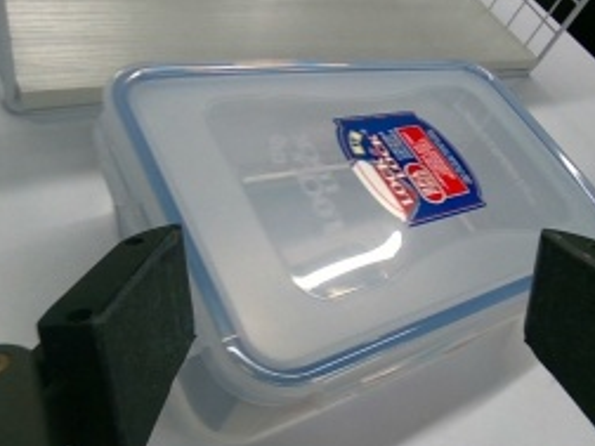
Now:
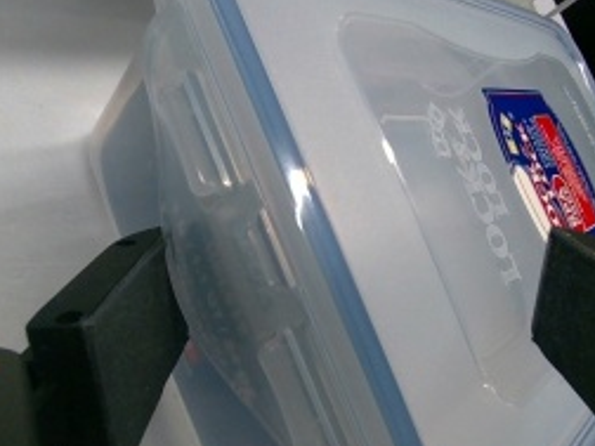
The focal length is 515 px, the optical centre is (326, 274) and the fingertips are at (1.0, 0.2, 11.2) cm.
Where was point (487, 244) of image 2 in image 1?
[313, 208]
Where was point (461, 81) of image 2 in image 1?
[313, 118]
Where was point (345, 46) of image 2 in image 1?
[207, 114]
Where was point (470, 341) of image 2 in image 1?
[282, 257]
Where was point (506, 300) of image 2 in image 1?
[323, 238]
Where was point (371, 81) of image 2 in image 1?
[224, 129]
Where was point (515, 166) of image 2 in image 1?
[357, 161]
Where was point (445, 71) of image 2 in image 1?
[297, 115]
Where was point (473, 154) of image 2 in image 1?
[310, 158]
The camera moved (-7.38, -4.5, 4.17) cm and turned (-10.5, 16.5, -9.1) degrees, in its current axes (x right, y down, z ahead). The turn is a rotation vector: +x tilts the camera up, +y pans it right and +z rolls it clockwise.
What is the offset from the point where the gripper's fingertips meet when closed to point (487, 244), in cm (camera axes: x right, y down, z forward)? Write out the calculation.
In image 1: (313, 208)
Lens distortion: small
Corrected for the turn = (313, 208) rotated by (10.5, -16.5, 9.1) degrees = (175, 89)
Disparity in x = 175 - 487 = -312 px
Pixels from centre = 175 - 326 = -151 px
Depth = (focal length * move right - pixels from centre * move ahead) / disparity = (515 * (-7.38) - (-151) * 4.17) / (-312) = (-3800.7 - (-629.67)) / (-312) = -3171.03 / (-312) = 10.2 cm
Right of the camera = (x - centre x) * depth / focal length = (487 - 326) * 10.2 / 515 = 3.2 cm
Down from the camera = (y - centre y) * depth / focal length = (244 - 274) * 10.2 / 515 = -0.6 cm
From the fingertips = (right, down, depth) - fingertips = (3.2, -0.6, 10.2) - (1.0, 0.2, 11.2) = (2.2, -0.8, -1.0) cm
Between the fingers? maybe
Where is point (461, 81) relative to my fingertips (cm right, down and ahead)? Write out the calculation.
In image 1: (313, 118)
Lens distortion: small
Corrected for the turn = (313, 118) rotated by (10.5, -16.5, 9.1) degrees = (189, -15)
Disparity in x = 189 - 461 = -272 px
Pixels from centre = 189 - 326 = -137 px
Depth = (focal length * move right - pixels from centre * move ahead) / disparity = (515 * (-7.38) - (-137) * 4.17) / (-272) = (-3800.7 - (-571.29)) / (-272) = -3229.41 / (-272) = 11.9 cm
Right of the camera = (x - centre x) * depth / focal length = (461 - 326) * 11.9 / 515 = 3.1 cm
Down from the camera = (y - centre y) * depth / focal length = (81 - 274) * 11.9 / 515 = -4.5 cm
From the fingertips = (right, down, depth) - fingertips = (3.1, -4.5, 11.9) - (1.0, 0.2, 11.2) = (2.1, -4.7, 0.7) cm
Between the fingers? no
